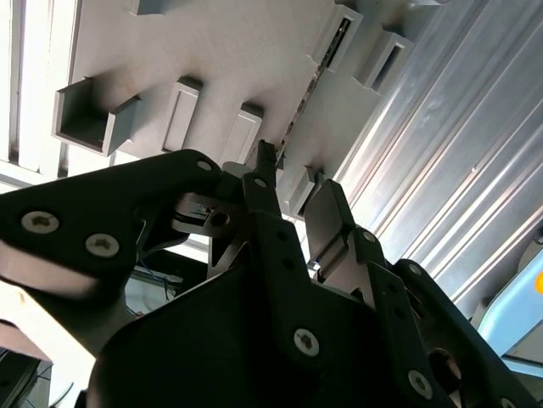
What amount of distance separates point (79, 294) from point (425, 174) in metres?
0.273

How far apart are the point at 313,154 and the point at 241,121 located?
0.063 metres

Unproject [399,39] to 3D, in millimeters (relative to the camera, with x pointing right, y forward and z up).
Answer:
(77, 200, 97)

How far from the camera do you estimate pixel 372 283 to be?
0.095m

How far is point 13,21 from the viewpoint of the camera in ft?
0.738

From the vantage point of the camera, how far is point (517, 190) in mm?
283

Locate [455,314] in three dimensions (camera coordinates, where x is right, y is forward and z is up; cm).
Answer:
(5.9, 10.6, -3.6)

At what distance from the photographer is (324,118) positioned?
0.251 m

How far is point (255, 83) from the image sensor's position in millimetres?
238

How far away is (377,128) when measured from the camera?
258 mm

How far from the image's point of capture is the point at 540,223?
298 millimetres

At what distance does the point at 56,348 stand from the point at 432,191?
0.941ft

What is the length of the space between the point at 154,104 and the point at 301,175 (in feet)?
0.409

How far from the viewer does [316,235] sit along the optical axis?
5.77 inches

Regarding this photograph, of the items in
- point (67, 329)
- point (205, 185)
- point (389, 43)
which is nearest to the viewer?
point (67, 329)

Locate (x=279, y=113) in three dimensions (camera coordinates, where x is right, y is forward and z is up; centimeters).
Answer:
(0.7, 24.9, 6.5)

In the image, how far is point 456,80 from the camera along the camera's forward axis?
0.785 ft

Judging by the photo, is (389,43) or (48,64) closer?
(389,43)

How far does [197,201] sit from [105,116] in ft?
0.620

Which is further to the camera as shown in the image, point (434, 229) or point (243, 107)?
point (434, 229)

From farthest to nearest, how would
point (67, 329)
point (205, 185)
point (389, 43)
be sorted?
point (389, 43) > point (205, 185) > point (67, 329)

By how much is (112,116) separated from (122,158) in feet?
0.233

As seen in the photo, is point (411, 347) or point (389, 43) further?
point (389, 43)
